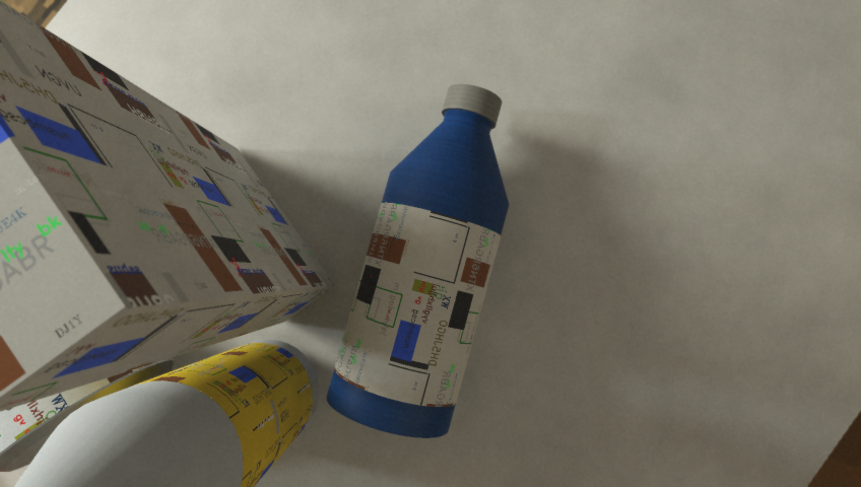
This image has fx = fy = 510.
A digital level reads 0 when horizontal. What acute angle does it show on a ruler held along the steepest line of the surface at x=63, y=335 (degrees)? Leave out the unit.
0
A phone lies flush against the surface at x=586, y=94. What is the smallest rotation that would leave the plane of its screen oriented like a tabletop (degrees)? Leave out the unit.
0
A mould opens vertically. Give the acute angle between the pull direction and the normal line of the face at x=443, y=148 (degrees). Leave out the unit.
35
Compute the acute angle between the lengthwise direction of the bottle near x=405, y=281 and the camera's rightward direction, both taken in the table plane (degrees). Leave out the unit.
75
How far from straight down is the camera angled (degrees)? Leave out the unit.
4
